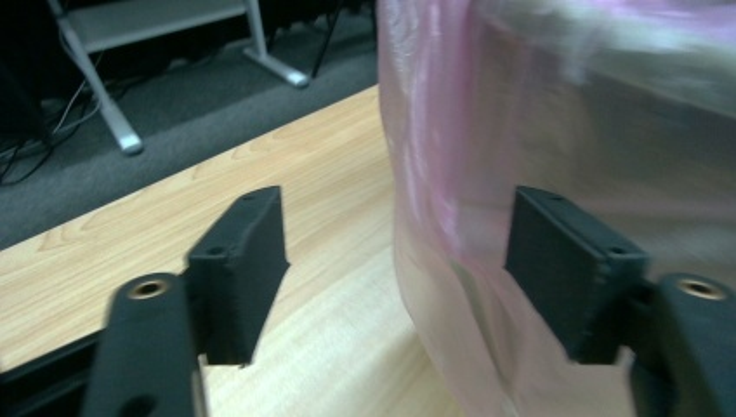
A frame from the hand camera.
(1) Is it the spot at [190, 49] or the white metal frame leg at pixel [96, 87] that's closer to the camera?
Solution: The white metal frame leg at pixel [96, 87]
